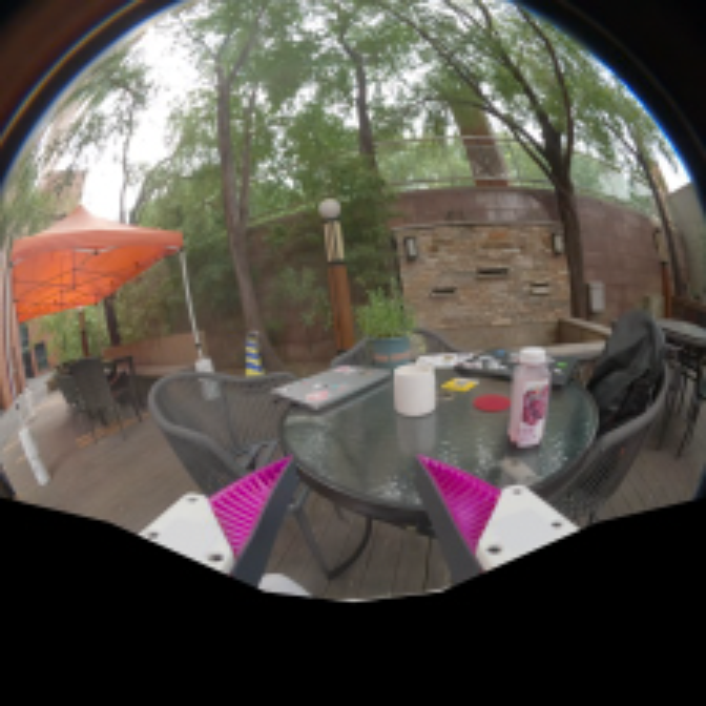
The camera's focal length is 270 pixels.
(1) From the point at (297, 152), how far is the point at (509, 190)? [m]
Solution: about 2.91 meters
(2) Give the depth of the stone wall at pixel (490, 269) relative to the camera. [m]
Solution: about 3.18 meters
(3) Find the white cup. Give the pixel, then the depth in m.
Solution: (414, 389), 0.57 meters
